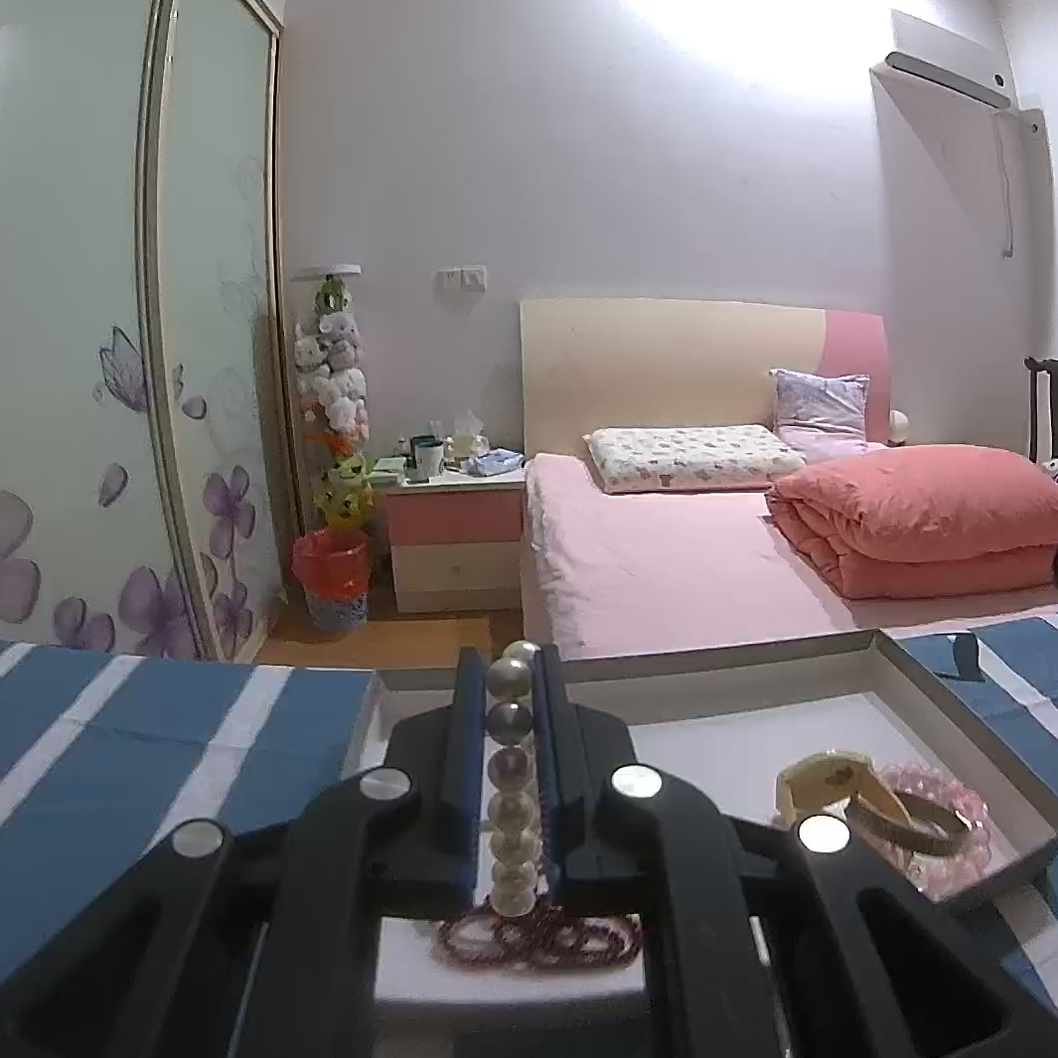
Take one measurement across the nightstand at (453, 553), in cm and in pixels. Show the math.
True size ~ 46.1 cm
Edges: (450, 471), (456, 611)
Size in pixels = sqrt((456 - 450)**2 + (611 - 471)**2) = 140 px
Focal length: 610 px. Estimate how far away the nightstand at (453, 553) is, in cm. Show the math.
Distance = focal length * true size / size in pixels = 610 * 46.1 / 140 = 200.9 cm
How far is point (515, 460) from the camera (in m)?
2.001
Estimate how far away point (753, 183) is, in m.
1.910
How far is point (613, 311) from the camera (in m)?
2.002
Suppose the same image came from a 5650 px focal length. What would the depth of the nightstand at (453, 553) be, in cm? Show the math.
Distance = focal length * true size / size in pixels = 5650 * 46.1 / 140 = 1860.5 cm
